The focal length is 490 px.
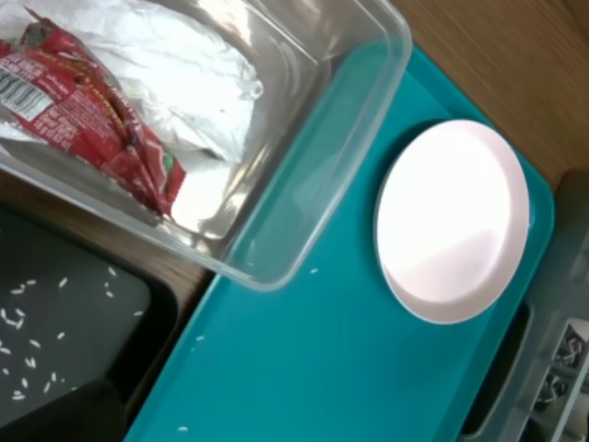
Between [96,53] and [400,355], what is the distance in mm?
337

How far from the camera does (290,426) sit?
0.402 metres

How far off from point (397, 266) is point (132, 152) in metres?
0.233

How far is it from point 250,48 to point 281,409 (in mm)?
279

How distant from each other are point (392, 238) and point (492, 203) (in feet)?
0.415

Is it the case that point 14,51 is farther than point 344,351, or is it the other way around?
point 344,351

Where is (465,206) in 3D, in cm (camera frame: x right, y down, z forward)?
(16.4, -1.4, 45.3)

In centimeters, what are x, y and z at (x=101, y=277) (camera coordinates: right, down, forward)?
(-12.4, 3.7, 33.4)

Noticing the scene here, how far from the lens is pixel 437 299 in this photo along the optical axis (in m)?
0.443

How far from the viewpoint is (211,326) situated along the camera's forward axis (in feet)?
1.203

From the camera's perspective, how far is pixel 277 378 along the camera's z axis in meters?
0.393

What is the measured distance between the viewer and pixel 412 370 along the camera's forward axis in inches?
17.68

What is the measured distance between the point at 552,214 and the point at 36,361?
18.87 inches

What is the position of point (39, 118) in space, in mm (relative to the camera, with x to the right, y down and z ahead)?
(-131, -53, 274)

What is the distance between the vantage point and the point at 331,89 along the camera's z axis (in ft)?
1.209

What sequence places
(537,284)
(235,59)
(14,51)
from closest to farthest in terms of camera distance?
(14,51) → (235,59) → (537,284)

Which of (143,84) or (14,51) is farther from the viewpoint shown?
(143,84)

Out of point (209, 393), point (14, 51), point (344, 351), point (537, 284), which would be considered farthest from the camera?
point (537, 284)

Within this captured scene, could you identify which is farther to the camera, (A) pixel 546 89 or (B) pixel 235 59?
(A) pixel 546 89

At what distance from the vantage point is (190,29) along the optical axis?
0.313m

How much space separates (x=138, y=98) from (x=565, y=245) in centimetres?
42.7

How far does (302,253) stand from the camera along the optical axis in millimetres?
273

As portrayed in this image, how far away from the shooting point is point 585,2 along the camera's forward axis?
47.9cm
